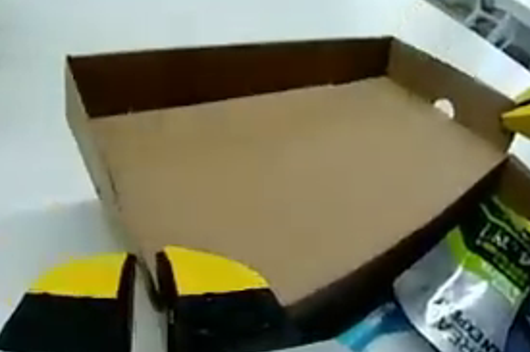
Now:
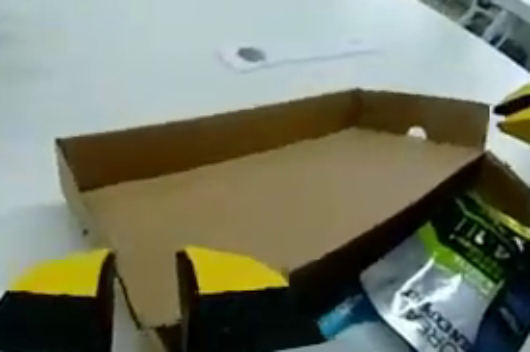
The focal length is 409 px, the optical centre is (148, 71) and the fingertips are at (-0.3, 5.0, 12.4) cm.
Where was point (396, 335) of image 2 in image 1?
[428, 345]
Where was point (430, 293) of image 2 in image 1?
[460, 301]
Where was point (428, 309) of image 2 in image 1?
[458, 318]
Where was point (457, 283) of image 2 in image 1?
[484, 290]
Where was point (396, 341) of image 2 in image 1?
[427, 351]
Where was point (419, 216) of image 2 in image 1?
[448, 221]
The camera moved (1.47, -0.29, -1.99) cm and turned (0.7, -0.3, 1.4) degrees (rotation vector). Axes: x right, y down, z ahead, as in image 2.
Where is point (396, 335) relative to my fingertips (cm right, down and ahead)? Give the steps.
Match in image 1: (428, 345)
Lens distortion: too large to triangulate
Depth by eye: about 16.4 cm
Right of the camera: about 14.1 cm
Down from the camera: about 15.1 cm
Offset = (right, down, depth) - fingertips = (14.1, 15.1, 16.4) - (-0.3, 5.0, 12.4) = (14.4, 10.1, 4.0) cm
Between the fingers? no
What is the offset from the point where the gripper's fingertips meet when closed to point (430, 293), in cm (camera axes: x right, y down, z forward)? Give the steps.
Match in image 1: (460, 301)
Lens distortion: too large to triangulate
Depth by eye: about 16.6 cm
Right of the camera: about 16.2 cm
Down from the camera: about 12.7 cm
Offset = (right, down, depth) - fingertips = (16.2, 12.7, 16.6) - (-0.3, 5.0, 12.4) = (16.5, 7.7, 4.2) cm
Between the fingers? no
